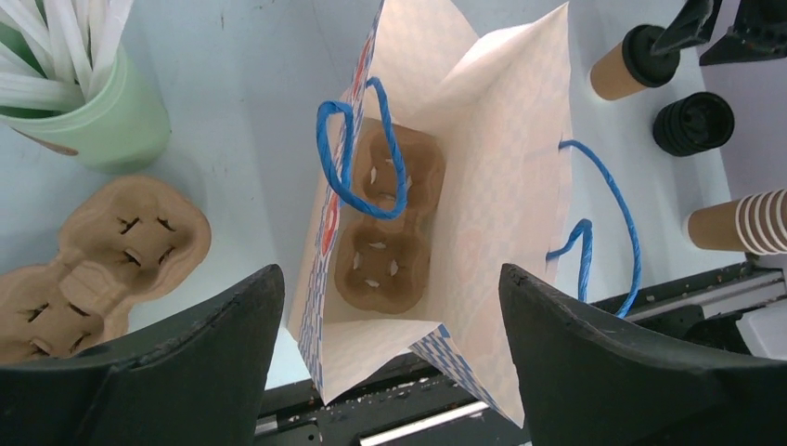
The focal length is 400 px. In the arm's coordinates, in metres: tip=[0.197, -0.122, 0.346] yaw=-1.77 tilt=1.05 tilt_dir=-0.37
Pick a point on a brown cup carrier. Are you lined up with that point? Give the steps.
Brown cup carrier: at (135, 234)
Where the gripper would land if lowered vertically: (312, 278)
Gap right in the image: about -0.179 m
Gap up in the image: about 0.043 m
Image right, in the arm's axes = (cos(yaw), sin(yaw)) = (cos(-1.77), sin(-1.77)) = (-0.198, -0.980)
Image up, in the arm's axes = (-sin(yaw), cos(yaw)) = (0.980, -0.198)
Move = gap right * image right + gap up * image up = -0.179 * (-0.198, -0.980) + 0.043 * (0.980, -0.198) = (0.078, 0.167) m
Target = tip + move = (0.197, -0.122) + (0.078, 0.167) = (0.275, 0.045) m
Distance to move = sqrt(0.078^2 + 0.167^2) = 0.184 m
Lined up (within 0.02 m)? 0.184 >= 0.02, so no
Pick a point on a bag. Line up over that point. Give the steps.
Bag: at (470, 92)
Where the gripper would land if lowered vertically: (312, 278)
Gap right in the image: about 0.134 m
Gap up in the image: about 0.176 m
Image right, in the arm's axes = (cos(yaw), sin(yaw)) = (cos(-1.77), sin(-1.77)) = (-0.198, -0.980)
Image up, in the arm's axes = (-sin(yaw), cos(yaw)) = (0.980, -0.198)
Move = gap right * image right + gap up * image up = 0.134 * (-0.198, -0.980) + 0.176 * (0.980, -0.198) = (0.146, -0.166) m
Target = tip + move = (0.197, -0.122) + (0.146, -0.166) = (0.343, -0.288) m
Distance to move = sqrt(0.146^2 + (-0.166)^2) = 0.221 m
Lined up before the move (within 0.02 m)? 0.221 >= 0.02, so no
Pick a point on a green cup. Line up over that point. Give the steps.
Green cup: at (113, 132)
Where the gripper would land if lowered vertically: (312, 278)
Gap right in the image: about -0.179 m
Gap up in the image: about 0.122 m
Image right, in the arm's axes = (cos(yaw), sin(yaw)) = (cos(-1.77), sin(-1.77)) = (-0.198, -0.980)
Image up, in the arm's axes = (-sin(yaw), cos(yaw)) = (0.980, -0.198)
Move = gap right * image right + gap up * image up = -0.179 * (-0.198, -0.980) + 0.122 * (0.980, -0.198) = (0.155, 0.151) m
Target = tip + move = (0.197, -0.122) + (0.155, 0.151) = (0.352, 0.029) m
Distance to move = sqrt(0.155^2 + 0.151^2) = 0.216 m
Lined up before the move (within 0.02 m)? 0.216 >= 0.02, so no
